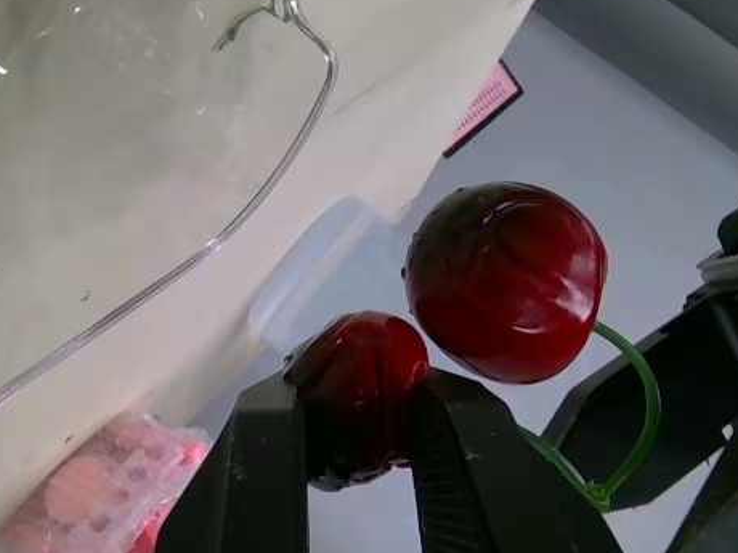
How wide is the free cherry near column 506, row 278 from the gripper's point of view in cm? 2.9 centimetres
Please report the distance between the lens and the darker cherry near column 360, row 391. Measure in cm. 8.9 centimetres
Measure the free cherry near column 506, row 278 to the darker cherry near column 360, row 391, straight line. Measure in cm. 2.6 centimetres
